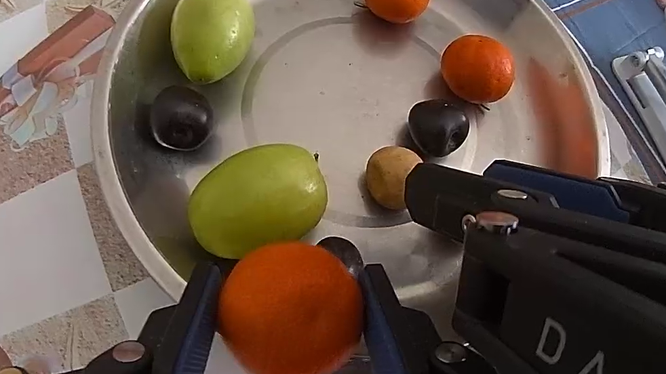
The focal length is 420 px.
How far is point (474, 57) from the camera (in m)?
0.171
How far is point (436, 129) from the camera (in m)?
0.165
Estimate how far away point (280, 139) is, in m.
0.183
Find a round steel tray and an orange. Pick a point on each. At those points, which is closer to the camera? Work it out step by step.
Round steel tray: at (570, 53), depth ≈ 17.1 cm
Orange: at (291, 320), depth ≈ 8.8 cm
Comparison: 8.8 < 17.1
Closer to the camera: orange
